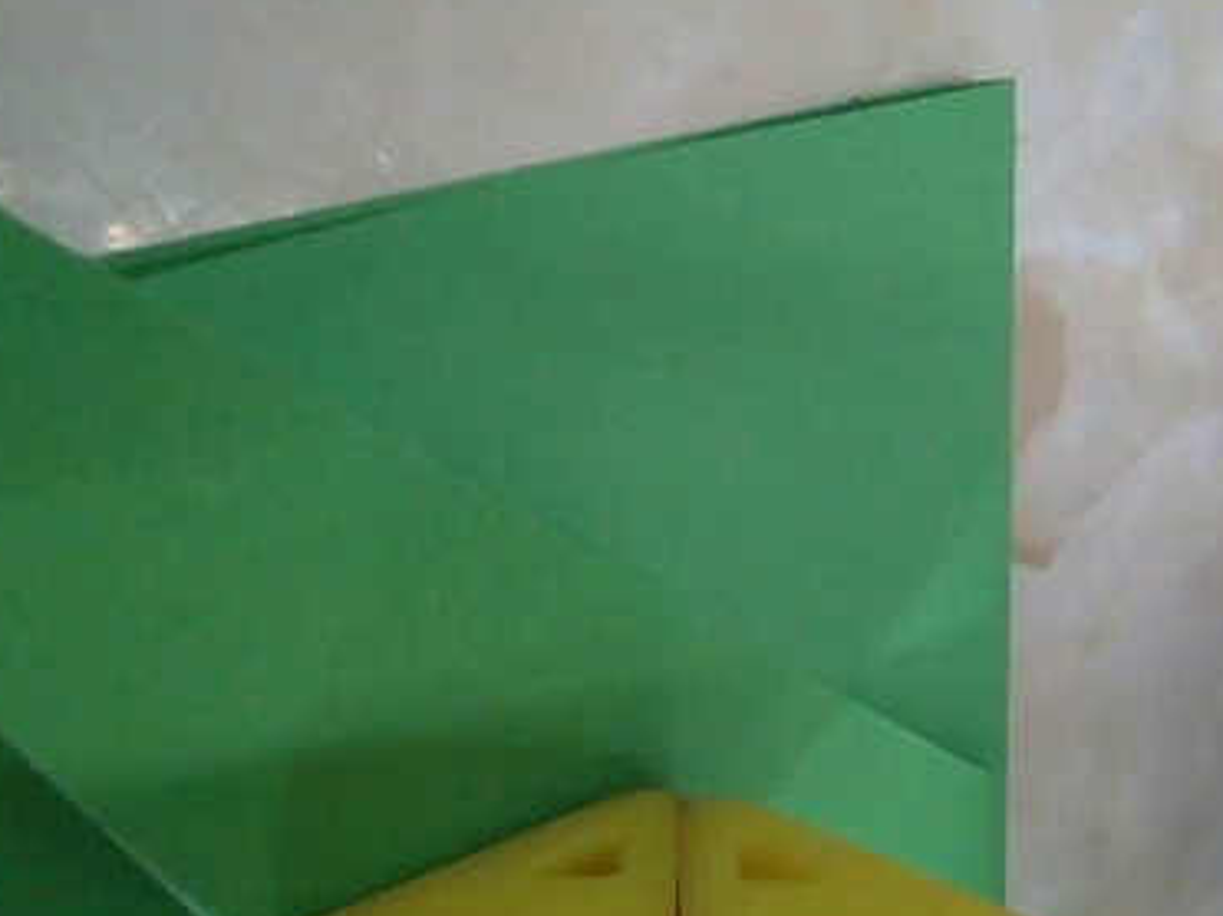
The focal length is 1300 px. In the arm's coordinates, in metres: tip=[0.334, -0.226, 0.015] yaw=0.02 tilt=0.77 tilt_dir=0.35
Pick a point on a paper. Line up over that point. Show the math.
Paper: at (459, 479)
Where the gripper would land: (659, 851)
Gap right in the picture: about -0.017 m
Gap up in the picture: about 0.032 m
Picture right, in the arm's axes = (cos(yaw), sin(yaw)) = (cos(0.02), sin(0.02)) = (1.000, 0.020)
Picture up, in the arm's axes = (-sin(yaw), cos(yaw)) = (-0.020, 1.000)
Move = gap right * picture right + gap up * picture up = -0.017 * (1.000, 0.020) + 0.032 * (-0.020, 1.000) = (-0.018, 0.032) m
Target = tip + move = (0.334, -0.226) + (-0.018, 0.032) = (0.316, -0.194) m
Distance to move = sqrt((-0.018)^2 + 0.032^2) = 0.037 m
Lined up already (within 0.02 m)? 0.037 >= 0.02, so no
